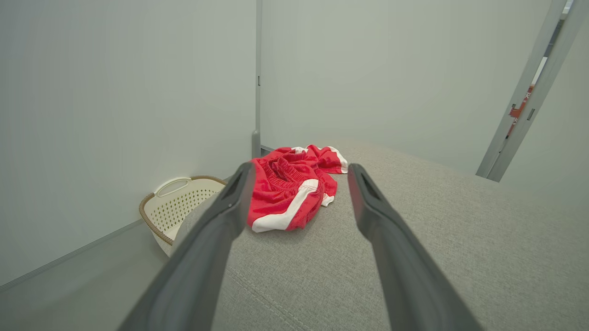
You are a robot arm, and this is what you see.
- Please tell me the depth of pixel (431, 127) as seen from the camera. Reply in plain English.
- Around 78.7cm.
- Depth to pixel (418, 295), please. Reply in plain English.
- Around 5.5cm.
- the depth at pixel (420, 262)? Reply in plain English.
- Somewhere near 6.2cm.
- Tell me the distance from the viewpoint to pixel (285, 284). Reply in plain English.
- Looks like 25.4cm.
- Give me the direct distance from pixel (418, 295) to pixel (420, 262). Reply in plain English.
- Around 0.9cm, point to point.
- does pixel (100, 252) sit closer to the lens than pixel (285, 95) does
- Yep.
- Camera distance of pixel (229, 31)? Reply in plain English.
- Roughly 70.9cm from the viewpoint.
